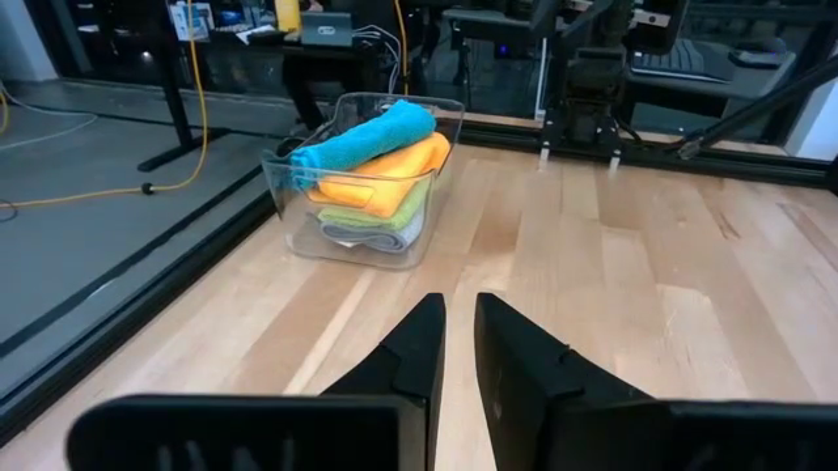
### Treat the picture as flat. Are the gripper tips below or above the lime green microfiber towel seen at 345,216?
below

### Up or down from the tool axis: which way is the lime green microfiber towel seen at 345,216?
down

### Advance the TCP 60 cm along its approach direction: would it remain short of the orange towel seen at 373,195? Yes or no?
no

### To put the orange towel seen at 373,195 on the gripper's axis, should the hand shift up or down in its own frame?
down

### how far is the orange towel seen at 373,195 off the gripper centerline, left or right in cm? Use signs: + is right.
-6.0

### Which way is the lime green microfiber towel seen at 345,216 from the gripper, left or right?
left

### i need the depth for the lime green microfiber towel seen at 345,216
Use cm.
43.8

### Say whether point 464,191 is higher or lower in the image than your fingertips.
higher

